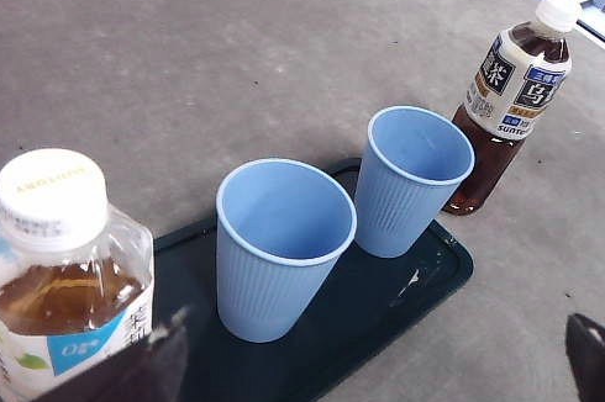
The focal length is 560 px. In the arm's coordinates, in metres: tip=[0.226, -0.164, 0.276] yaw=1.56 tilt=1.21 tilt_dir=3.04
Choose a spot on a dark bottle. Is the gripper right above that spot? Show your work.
Dark bottle: pixel (513, 88)
Going straight down, the gripper lands: below the image
Error right in the image ≈ 0.133 m
Error up in the image ≈ 0.316 m
Image right, in the arm's axes = (cos(yaw), sin(yaw)) = (cos(1.56), sin(1.56)) = (0.011, 1.000)
Image up, in the arm's axes = (-sin(yaw), cos(yaw)) = (-1.000, 0.011)
Move = error right * image right + error up * image up = 0.133 * (0.011, 1.000) + 0.316 * (-1.000, 0.011) = (-0.315, 0.136) m
Target = tip + move = (0.226, -0.164) + (-0.315, 0.136) = (-0.089, -0.028) m
Distance to move = sqrt((-0.315)^2 + 0.136^2) = 0.343 m
Lined up (within 0.02 m)? 0.343 >= 0.02, so no
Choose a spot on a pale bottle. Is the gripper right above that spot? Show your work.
Pale bottle: pixel (53, 274)
Going straight down, the gripper lands: below the image
Error right in the image ≈ -0.096 m
Error up in the image ≈ 0.050 m
Image right, in the arm's axes = (cos(yaw), sin(yaw)) = (cos(1.56), sin(1.56)) = (0.011, 1.000)
Image up, in the arm's axes = (-sin(yaw), cos(yaw)) = (-1.000, 0.011)
Move = error right * image right + error up * image up = -0.096 * (0.011, 1.000) + 0.050 * (-1.000, 0.011) = (-0.051, -0.095) m
Target = tip + move = (0.226, -0.164) + (-0.051, -0.095) = (0.175, -0.259) m
Distance to move = sqrt((-0.051)^2 + (-0.095)^2) = 0.108 m
Lined up (within 0.02 m)? 0.108 >= 0.02, so no
